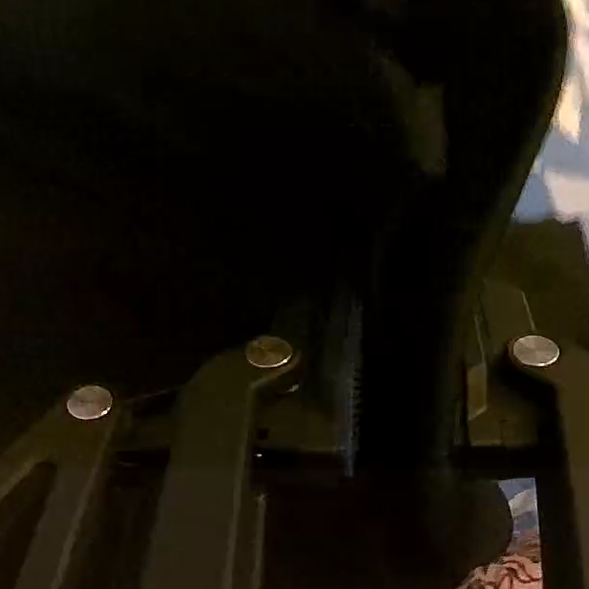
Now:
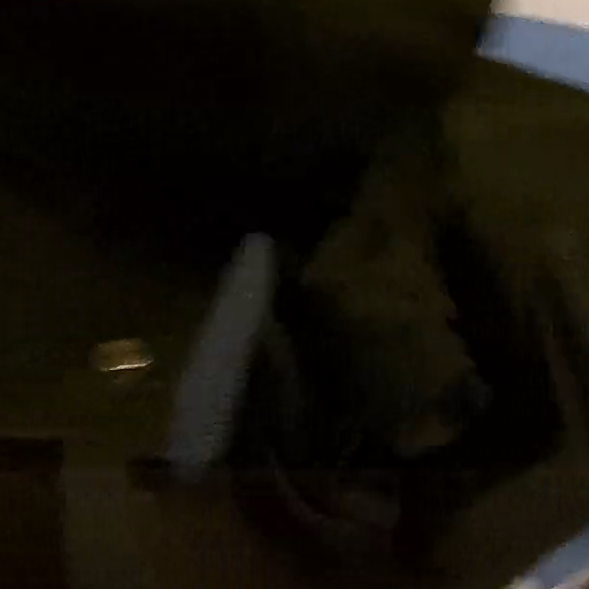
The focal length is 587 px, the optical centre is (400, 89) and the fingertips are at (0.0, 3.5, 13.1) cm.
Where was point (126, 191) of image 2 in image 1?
[254, 243]
